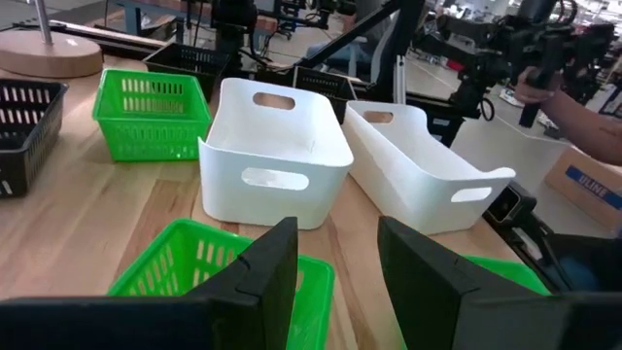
Side to side, the width of the white basket at (293, 139) is about 12.3 cm.
The actual distance between the green basket at (130, 101) and the white basket at (293, 139) is close to 23.0 cm.
